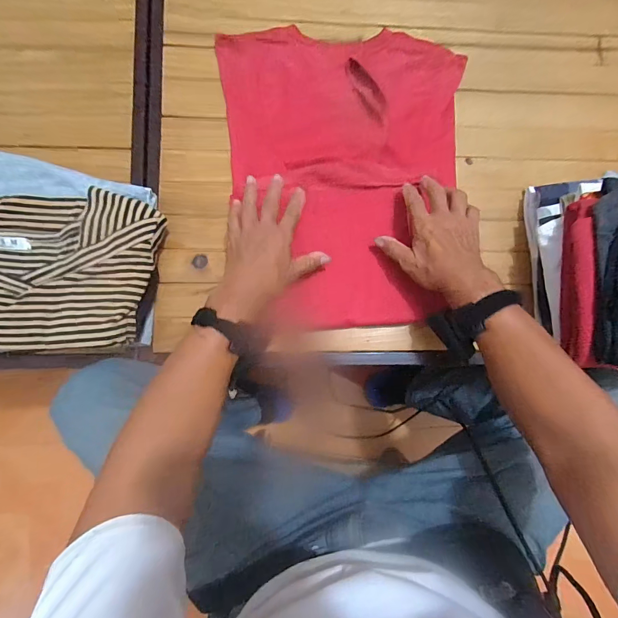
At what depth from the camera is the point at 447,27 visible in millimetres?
607

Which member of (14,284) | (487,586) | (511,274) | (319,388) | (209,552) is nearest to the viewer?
(487,586)

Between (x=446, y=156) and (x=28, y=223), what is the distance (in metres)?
0.602

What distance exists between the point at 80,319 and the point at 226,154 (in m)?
0.309

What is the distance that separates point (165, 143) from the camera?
530 mm

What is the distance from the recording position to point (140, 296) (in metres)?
0.462

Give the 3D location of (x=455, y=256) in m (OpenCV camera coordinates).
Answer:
(0.179, -0.062, 0.411)

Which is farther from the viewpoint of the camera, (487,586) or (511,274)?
(511,274)

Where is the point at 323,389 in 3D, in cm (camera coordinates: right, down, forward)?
(4.1, 22.1, 90.5)

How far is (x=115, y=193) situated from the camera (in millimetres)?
473

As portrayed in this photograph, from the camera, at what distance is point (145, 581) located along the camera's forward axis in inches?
8.34

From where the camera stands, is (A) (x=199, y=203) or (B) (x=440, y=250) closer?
(B) (x=440, y=250)

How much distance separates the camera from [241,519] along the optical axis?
42.1 centimetres

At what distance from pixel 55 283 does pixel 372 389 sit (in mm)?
672

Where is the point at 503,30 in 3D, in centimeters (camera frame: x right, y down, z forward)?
(33.7, -47.5, 60.4)

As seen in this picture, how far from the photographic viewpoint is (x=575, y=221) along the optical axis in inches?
16.81

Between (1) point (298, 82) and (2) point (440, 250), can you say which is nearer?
(2) point (440, 250)

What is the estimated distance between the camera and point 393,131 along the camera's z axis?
1.731 feet

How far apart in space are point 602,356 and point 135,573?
49.3cm

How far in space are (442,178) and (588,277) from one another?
24.9 centimetres

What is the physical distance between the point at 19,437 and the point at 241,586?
808mm

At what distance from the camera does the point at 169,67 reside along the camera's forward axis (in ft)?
1.805

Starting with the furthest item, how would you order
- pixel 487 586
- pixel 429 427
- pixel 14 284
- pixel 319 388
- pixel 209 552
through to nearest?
1. pixel 319 388
2. pixel 429 427
3. pixel 14 284
4. pixel 209 552
5. pixel 487 586
